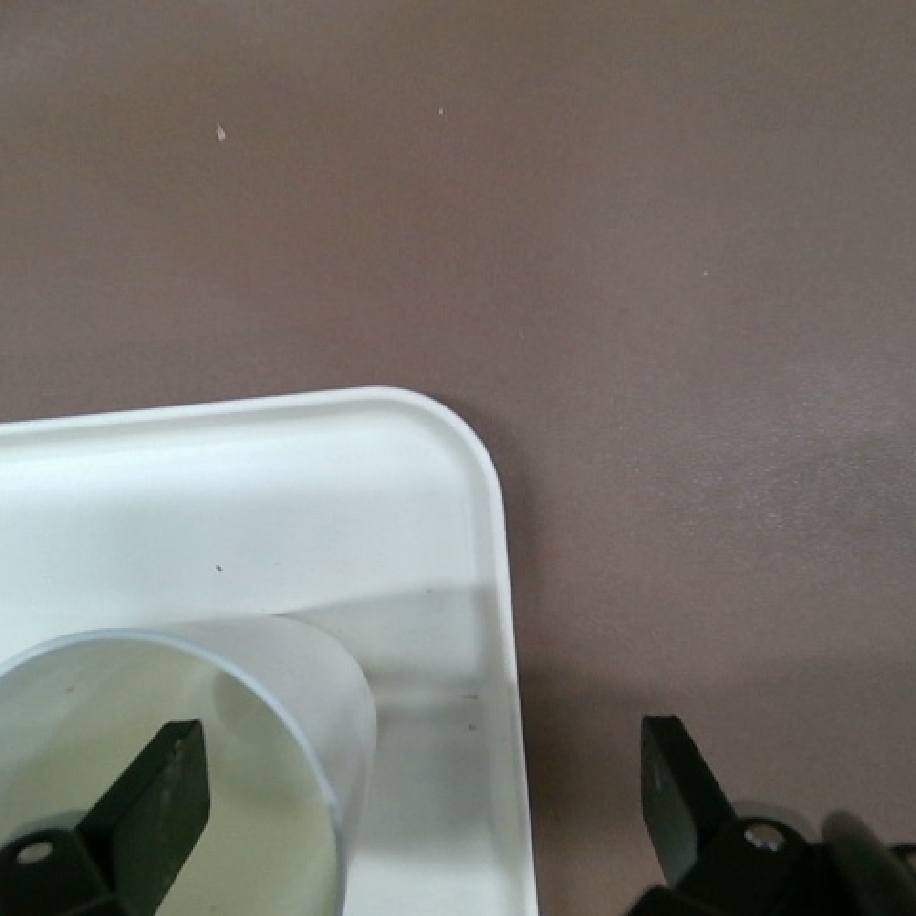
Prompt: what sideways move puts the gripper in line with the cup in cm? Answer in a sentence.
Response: The side offset from the fingertips to the cup works out to 8 cm to the left.

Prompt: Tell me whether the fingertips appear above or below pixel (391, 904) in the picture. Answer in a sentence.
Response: The fingertips appear above pixel (391, 904) in the picture.

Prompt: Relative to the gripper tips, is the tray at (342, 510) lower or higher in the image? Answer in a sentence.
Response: The tray at (342, 510) is higher in the image.

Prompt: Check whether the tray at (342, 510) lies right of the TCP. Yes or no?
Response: no

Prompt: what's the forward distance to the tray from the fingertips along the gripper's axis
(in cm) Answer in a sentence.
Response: The along-axis distance from the fingertips to the tray works out to 4 cm.

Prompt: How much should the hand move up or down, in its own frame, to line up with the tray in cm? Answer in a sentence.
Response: The TCP, moving up or down in the tool frame to center on the tray, needs to go 4 cm up.

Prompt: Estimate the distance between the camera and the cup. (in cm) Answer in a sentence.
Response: The distance from the camera to the cup is 16 cm.

